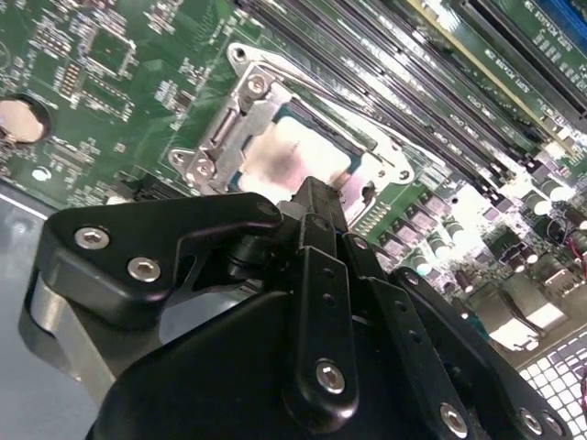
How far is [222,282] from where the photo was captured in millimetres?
106

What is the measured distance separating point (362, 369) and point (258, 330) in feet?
0.079

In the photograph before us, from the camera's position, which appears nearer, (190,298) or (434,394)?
(434,394)

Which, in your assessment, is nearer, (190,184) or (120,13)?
(120,13)

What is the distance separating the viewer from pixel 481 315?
0.209 metres

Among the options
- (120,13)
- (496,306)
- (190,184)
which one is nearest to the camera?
(120,13)

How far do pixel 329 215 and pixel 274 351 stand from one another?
75 mm

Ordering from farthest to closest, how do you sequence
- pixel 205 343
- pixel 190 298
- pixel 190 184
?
pixel 190 184 > pixel 190 298 > pixel 205 343

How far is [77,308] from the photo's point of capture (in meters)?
0.068

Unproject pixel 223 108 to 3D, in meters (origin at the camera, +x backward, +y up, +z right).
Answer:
(-0.159, 0.048, -0.030)

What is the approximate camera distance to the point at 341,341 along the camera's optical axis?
0.072 m

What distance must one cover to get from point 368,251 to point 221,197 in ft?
0.173

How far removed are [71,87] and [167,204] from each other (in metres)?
0.110

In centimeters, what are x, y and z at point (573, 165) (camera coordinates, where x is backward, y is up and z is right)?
(-17.8, 2.6, 14.0)

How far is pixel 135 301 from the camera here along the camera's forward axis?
0.214ft

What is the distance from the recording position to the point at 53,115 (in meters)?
0.166

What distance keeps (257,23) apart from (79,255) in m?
0.120

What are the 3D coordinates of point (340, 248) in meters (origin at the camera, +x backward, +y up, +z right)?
(-0.123, -0.010, 0.016)

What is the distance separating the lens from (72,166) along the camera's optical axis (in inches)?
7.02

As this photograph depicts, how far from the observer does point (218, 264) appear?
10.7 cm

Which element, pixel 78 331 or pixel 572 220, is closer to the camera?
pixel 78 331

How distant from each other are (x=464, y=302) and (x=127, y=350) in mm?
209

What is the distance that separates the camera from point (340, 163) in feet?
0.556
